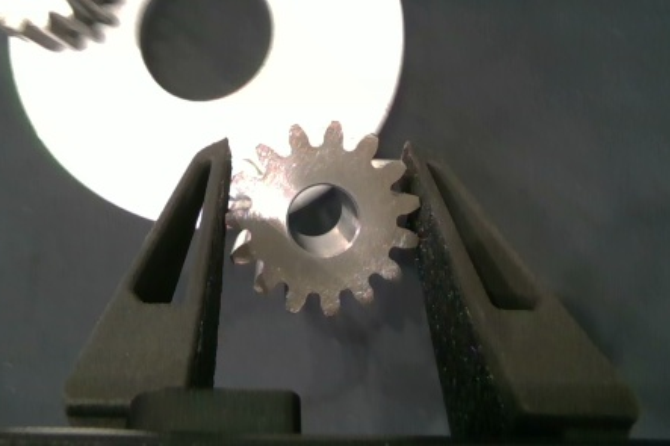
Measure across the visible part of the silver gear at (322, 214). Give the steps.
Real span ≈ 3.7 cm
Edge pixels: (319, 298), (325, 132)
Span in the image = √((325 - 319)² + (298 - 132)²) = 166 px
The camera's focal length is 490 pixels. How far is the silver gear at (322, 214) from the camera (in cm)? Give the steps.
Depth = focal length · real span / span in the image = 490 · 3.7 / 166 = 10.9 cm
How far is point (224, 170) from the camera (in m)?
0.102
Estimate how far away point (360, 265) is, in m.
0.109
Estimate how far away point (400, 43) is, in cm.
17.8
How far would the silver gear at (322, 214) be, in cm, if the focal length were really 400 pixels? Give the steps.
Depth = focal length · real span / span in the image = 400 · 3.7 / 166 = 8.9 cm
